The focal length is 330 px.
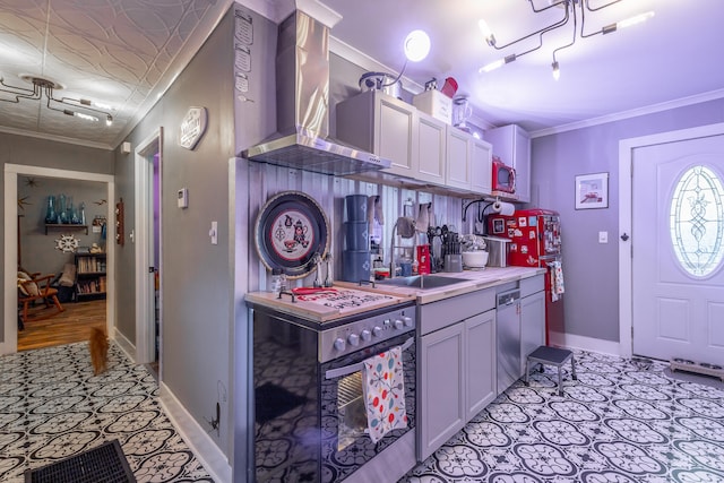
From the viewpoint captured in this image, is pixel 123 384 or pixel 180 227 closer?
pixel 180 227

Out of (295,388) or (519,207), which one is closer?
(295,388)

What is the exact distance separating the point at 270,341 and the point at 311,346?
32 centimetres

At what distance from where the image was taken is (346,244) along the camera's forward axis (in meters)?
2.17

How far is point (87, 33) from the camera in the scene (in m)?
2.01

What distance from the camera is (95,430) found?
2.17 m

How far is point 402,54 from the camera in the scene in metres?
2.34

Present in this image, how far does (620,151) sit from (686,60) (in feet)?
3.60

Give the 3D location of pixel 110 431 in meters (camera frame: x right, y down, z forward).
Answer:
(-1.65, 1.25, 2.16)

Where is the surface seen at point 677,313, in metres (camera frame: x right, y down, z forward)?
(3.08, 0.71, 3.21)

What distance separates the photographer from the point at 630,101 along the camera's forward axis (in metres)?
3.18

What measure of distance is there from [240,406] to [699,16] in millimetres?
3428

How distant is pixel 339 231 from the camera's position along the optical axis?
221 centimetres

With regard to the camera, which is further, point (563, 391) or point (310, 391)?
point (563, 391)

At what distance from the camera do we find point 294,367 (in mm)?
1392

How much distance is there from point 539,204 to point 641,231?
1.02 m

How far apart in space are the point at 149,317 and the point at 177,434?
1.55 metres

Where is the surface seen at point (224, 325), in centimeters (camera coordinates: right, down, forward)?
(-74, 45, 176)

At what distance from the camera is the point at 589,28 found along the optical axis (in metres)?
2.09

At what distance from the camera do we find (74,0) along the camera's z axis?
173cm

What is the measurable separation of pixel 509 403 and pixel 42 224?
8212 mm

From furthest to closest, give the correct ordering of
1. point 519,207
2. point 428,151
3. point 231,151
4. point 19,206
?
1. point 19,206
2. point 519,207
3. point 428,151
4. point 231,151

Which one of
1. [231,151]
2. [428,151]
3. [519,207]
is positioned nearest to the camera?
[231,151]
